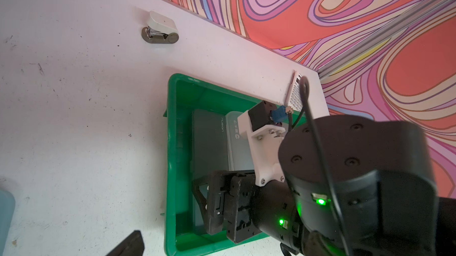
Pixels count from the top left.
the 3d offset from hand to the green storage box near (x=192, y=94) in hand frame
=> Looks like 5.6cm left, 2.7cm up and 24.3cm forward.
